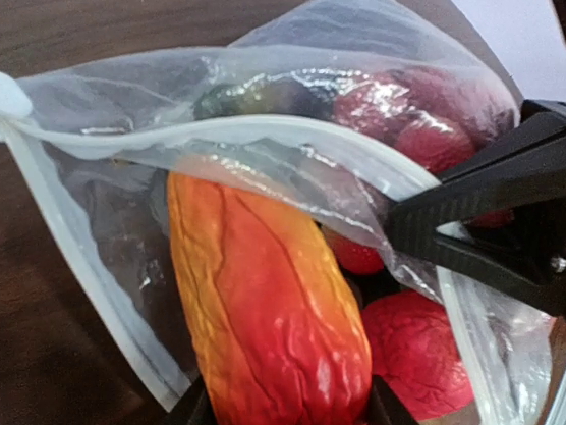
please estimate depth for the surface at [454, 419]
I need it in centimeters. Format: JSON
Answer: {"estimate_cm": 15.8}
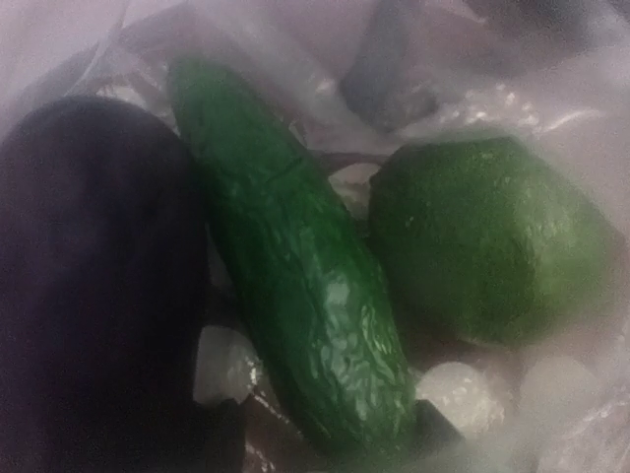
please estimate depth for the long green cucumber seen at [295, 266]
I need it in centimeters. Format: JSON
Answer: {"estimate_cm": 7.3}
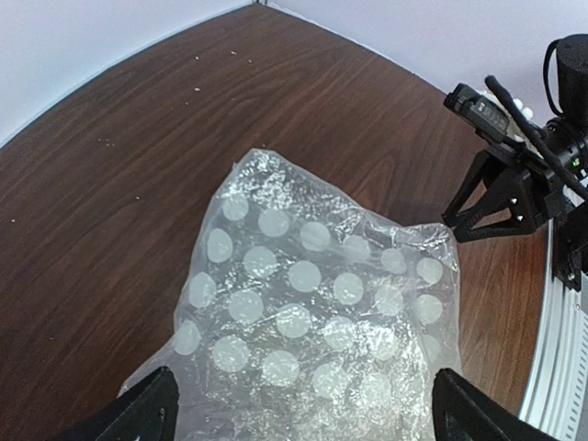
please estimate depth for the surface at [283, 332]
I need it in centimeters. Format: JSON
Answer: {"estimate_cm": 24.4}
